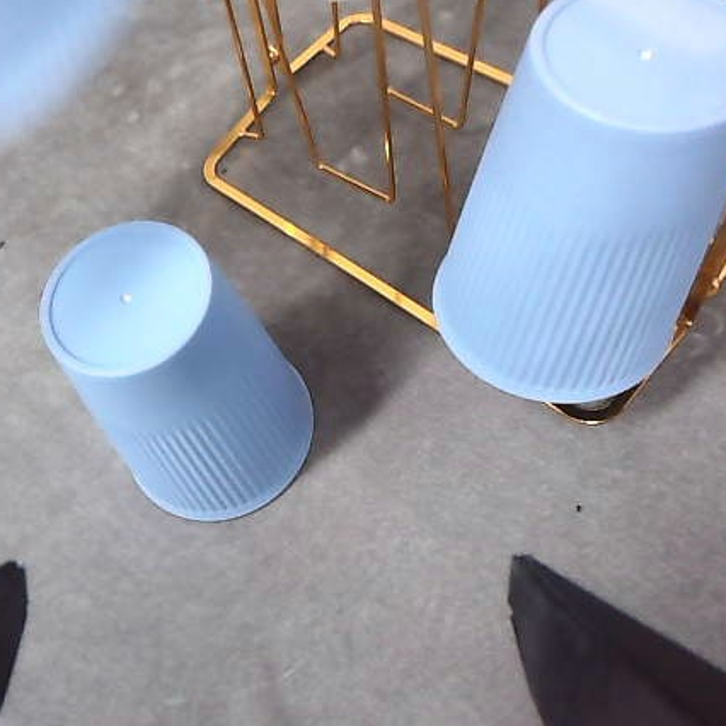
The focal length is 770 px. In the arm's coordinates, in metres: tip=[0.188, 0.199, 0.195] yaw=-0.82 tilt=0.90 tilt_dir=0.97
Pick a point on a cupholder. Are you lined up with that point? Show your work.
Cupholder: pixel (295, 222)
Where the gripper would land if lowered straight down: (393, 715)
Offset right in the picture ≈ -0.028 m
Offset up in the picture ≈ 0.216 m
Picture right, in the arm's axes = (cos(yaw), sin(yaw)) = (cos(-0.82), sin(-0.82)) = (0.682, -0.731)
Picture up, in the arm's axes = (-sin(yaw), cos(yaw)) = (0.731, 0.682)
Move = offset right × picture right + offset up × picture up = -0.028 × (0.682, -0.731) + 0.216 × (0.731, 0.682) = (0.139, 0.168) m
New position = tip + move = (0.188, 0.199) + (0.139, 0.168) = (0.327, 0.367) m
Distance to move = √(0.139² + 0.168²) = 0.218 m
Lined up (within 0.02 m)? 0.218 ≥ 0.02, so no
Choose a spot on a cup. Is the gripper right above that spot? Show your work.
Cup: pixel (171, 367)
Where the gripper would land if lowered straight down: (393, 715)
Offset right in the picture ≈ -0.047 m
Offset up in the picture ≈ 0.085 m
Picture right, in the arm's axes = (cos(yaw), sin(yaw)) = (cos(-0.82), sin(-0.82)) = (0.682, -0.731)
Picture up, in the arm's axes = (-sin(yaw), cos(yaw)) = (0.731, 0.682)
Move = offset right × picture right + offset up × picture up = -0.047 × (0.682, -0.731) + 0.085 × (0.731, 0.682) = (0.030, 0.092) m
New position = tip + move = (0.188, 0.199) + (0.030, 0.092) = (0.218, 0.291) m
Distance to move = √(0.030² + 0.092²) = 0.097 m
Lined up (within 0.02 m)? 0.097 ≥ 0.02, so no
